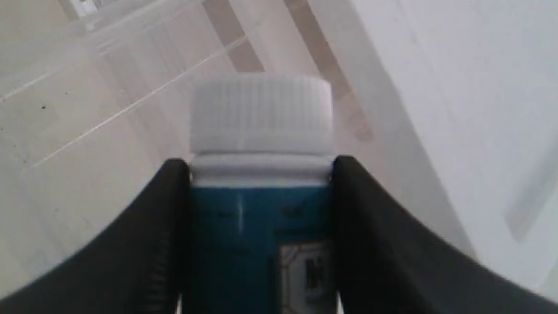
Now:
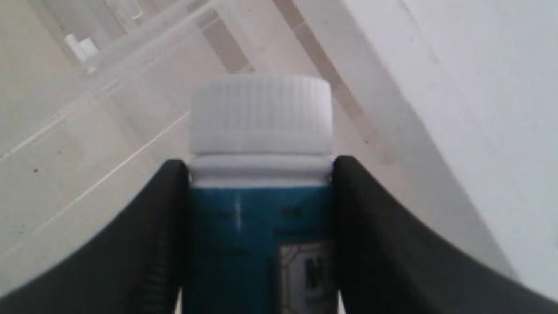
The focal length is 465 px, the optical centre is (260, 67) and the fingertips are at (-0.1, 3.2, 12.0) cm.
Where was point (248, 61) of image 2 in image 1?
[243, 33]
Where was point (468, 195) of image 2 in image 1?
[440, 179]
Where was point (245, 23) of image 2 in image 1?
out of view
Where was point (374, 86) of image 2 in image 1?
[363, 66]
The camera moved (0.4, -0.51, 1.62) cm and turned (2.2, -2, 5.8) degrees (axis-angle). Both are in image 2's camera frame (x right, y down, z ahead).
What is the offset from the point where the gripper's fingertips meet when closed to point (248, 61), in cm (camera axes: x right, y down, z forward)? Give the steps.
Match in image 1: (243, 33)
Lens distortion: small
Without the rotation = (243, 33) rotated by (-2.2, 2, -5.8) degrees = (257, 52)
Parallax in x = 257 - 248 = 9 px, too small to triangulate
Depth ≈ 19.7 cm
Right of the camera = (x - centre x) * depth / focal length = (248 - 260) * 19.7 / 465 = -0.5 cm
Down from the camera = (y - centre y) * depth / focal length = (61 - 67) * 19.7 / 465 = -0.3 cm
Offset = (right, down, depth) - fingertips = (-0.5, -0.3, 19.7) - (-0.1, 3.2, 12.0) = (-0.4, -3.5, 7.7) cm
Would closing now pinch that exact spot? no
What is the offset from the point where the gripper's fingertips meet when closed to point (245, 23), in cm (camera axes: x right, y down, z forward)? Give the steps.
Match in image 1: out of view, so can't triangulate
Depth ≈ 18.7 cm
Right of the camera = (x - centre x) * depth / focal length = (245 - 260) * 18.7 / 465 = -0.6 cm
Down from the camera = (y - centre y) * depth / focal length = (23 - 67) * 18.7 / 465 = -1.8 cm
Offset = (right, down, depth) - fingertips = (-0.6, -1.8, 18.7) - (-0.1, 3.2, 12.0) = (-0.5, -5.0, 6.7) cm
Would closing now pinch that exact spot? no
